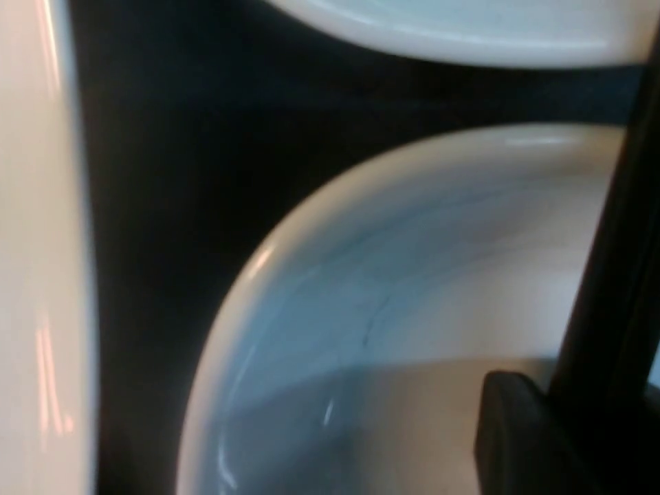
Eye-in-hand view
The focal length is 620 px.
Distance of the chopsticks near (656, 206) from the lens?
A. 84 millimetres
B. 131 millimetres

A

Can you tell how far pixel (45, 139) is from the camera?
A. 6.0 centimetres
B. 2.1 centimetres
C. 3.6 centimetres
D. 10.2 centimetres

D

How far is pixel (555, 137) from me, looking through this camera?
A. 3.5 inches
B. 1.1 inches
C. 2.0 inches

A

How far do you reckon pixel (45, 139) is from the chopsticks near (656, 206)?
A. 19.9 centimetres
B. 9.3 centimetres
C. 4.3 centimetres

B

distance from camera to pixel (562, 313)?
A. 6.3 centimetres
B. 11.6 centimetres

B

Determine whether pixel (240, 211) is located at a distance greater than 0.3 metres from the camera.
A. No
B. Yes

A

